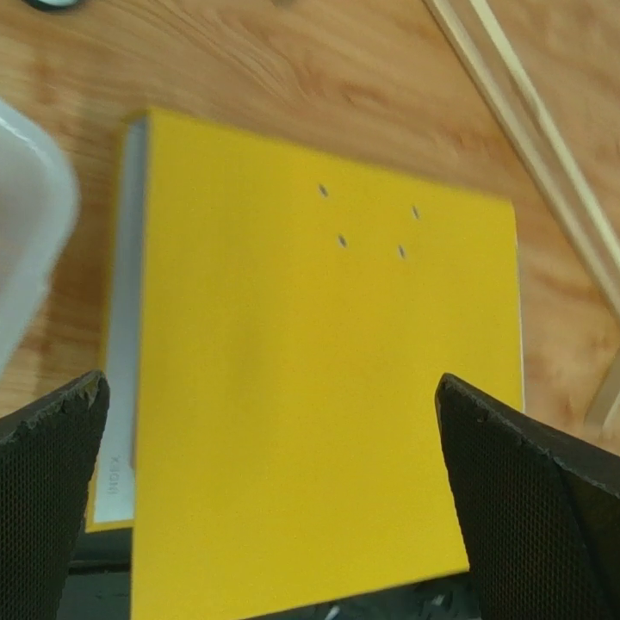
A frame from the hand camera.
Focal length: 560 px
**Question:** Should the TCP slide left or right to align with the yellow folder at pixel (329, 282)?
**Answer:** right

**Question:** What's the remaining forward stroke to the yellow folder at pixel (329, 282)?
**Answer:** 17.3 centimetres

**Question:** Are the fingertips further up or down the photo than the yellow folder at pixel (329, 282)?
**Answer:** down

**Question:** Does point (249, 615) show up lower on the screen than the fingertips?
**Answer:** yes

